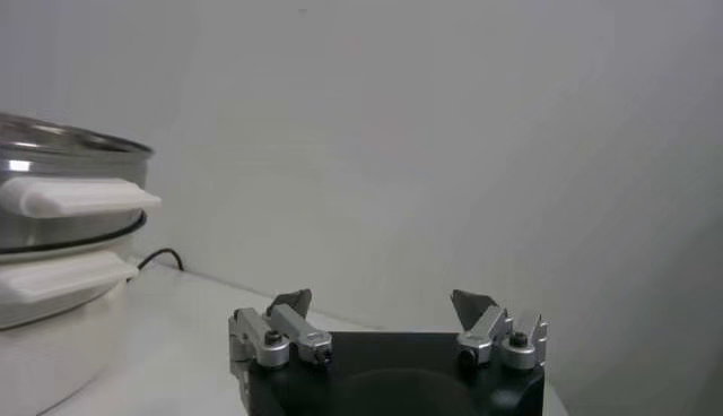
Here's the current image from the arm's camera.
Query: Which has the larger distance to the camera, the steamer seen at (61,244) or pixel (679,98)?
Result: Pixel (679,98)
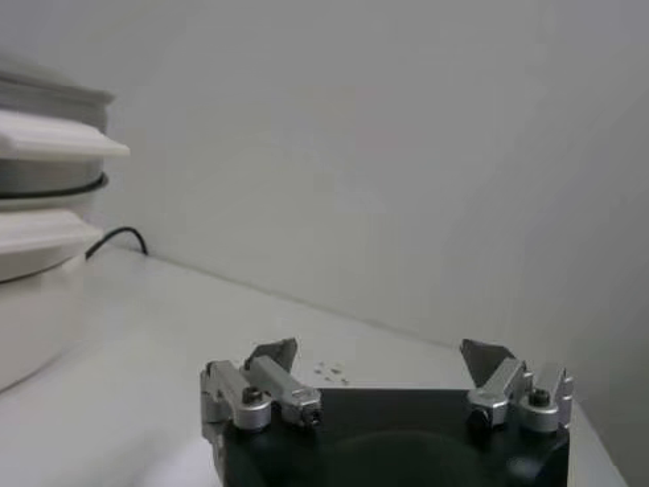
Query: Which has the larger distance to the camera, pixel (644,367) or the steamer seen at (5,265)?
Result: Pixel (644,367)
